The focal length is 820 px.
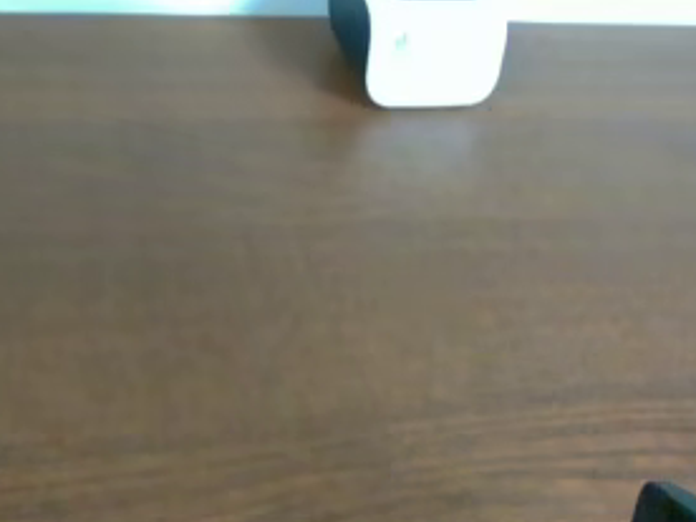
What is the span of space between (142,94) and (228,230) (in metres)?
0.142

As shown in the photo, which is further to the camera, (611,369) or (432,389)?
(611,369)

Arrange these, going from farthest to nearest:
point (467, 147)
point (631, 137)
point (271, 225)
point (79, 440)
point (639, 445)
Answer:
point (631, 137), point (467, 147), point (271, 225), point (639, 445), point (79, 440)

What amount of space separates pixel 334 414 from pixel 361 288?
78 millimetres

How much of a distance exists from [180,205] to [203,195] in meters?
0.015

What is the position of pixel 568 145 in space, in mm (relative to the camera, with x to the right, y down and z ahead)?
(134, -72, 527)

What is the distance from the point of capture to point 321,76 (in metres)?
0.546

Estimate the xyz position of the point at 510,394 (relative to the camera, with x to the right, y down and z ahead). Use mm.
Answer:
(66, 55, 354)

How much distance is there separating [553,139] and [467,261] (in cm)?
14.8

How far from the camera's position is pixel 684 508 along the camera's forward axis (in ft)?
0.299

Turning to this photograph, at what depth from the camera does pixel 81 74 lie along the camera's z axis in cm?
50.1

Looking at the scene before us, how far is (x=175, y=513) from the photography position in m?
0.280

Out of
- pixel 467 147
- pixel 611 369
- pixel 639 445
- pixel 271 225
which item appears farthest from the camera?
pixel 467 147

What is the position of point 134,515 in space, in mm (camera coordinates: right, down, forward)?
(-73, 88, 276)

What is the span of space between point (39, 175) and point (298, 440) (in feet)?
0.678

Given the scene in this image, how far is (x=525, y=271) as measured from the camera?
0.420 metres

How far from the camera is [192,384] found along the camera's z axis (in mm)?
326

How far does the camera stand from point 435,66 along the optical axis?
51.6 centimetres

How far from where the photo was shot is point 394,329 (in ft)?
1.216

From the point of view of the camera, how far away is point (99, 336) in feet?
1.100

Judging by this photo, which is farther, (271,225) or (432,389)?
(271,225)

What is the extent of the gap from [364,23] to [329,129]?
0.234 feet

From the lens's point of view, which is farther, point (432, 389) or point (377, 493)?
point (432, 389)
